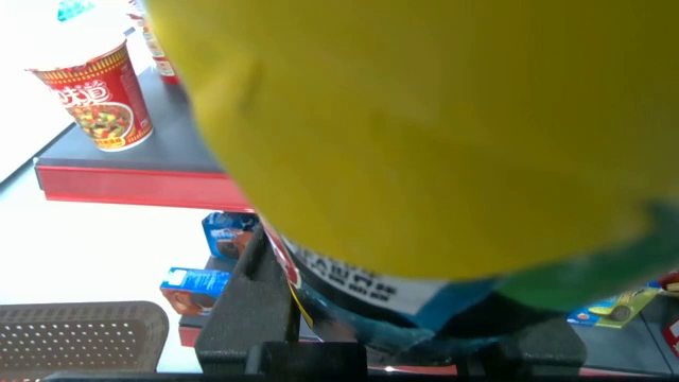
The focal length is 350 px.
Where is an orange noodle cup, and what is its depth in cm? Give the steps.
Position in the image: (96, 86)
Edge pixels: (81, 64), (113, 151)
Span in pixels = √((113 - 81)² + (151 - 64)²) = 93 px
True span ≈ 9.6 cm
Depth = focal length · true span / span in pixels = 350 · 9.6 / 93 = 36.1 cm
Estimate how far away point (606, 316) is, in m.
0.604
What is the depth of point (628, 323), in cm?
63.3
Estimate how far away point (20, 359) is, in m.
0.324
